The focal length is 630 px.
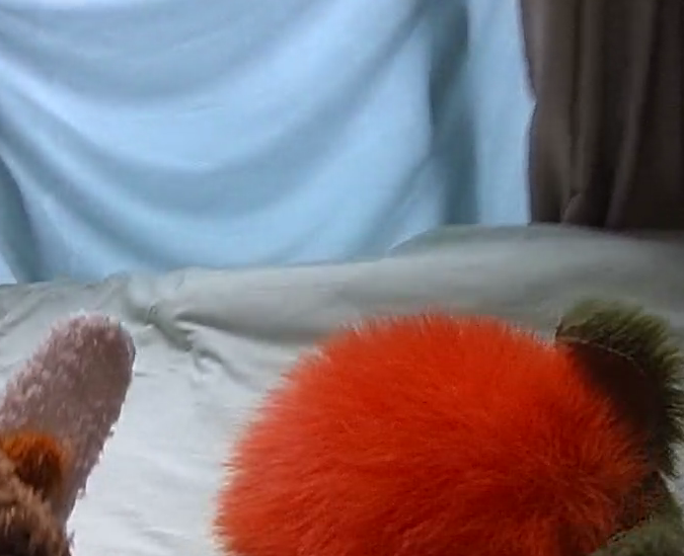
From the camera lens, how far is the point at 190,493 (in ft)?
1.80

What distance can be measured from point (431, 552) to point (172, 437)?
0.60 metres

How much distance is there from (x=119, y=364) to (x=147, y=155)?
95.9 centimetres

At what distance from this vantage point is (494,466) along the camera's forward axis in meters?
0.07

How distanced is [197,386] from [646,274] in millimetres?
508

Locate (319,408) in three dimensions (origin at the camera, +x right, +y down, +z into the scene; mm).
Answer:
(-3, 18, 87)

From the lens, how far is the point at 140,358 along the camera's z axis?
0.75 metres

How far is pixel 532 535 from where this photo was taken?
6.7cm

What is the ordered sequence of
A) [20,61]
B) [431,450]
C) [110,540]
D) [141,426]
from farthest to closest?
[20,61]
[141,426]
[110,540]
[431,450]

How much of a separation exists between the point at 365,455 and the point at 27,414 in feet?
0.42

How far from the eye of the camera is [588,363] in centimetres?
8.1

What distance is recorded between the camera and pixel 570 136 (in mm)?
686

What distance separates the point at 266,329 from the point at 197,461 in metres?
0.18

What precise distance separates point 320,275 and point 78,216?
68.8cm

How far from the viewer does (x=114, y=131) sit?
1.06 m

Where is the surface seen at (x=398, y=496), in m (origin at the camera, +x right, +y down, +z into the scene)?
(0.006, 0.026, 0.072)

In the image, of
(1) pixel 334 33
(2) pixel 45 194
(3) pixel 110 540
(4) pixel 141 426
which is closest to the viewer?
(3) pixel 110 540

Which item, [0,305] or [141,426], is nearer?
[141,426]

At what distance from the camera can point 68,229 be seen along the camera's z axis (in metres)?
1.19

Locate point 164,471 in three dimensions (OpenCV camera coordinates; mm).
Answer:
(-182, 185, 580)

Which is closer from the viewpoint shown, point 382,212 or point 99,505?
point 99,505

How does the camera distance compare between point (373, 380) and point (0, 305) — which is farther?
point (0, 305)

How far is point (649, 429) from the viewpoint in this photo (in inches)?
3.05
